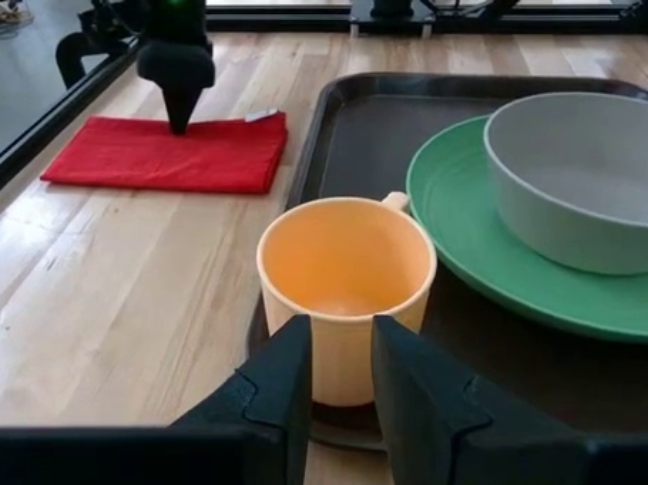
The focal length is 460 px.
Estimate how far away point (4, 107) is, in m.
2.516
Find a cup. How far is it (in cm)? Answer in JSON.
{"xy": [343, 282], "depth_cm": 28.4}
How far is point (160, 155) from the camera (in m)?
0.457
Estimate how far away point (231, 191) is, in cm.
41.7
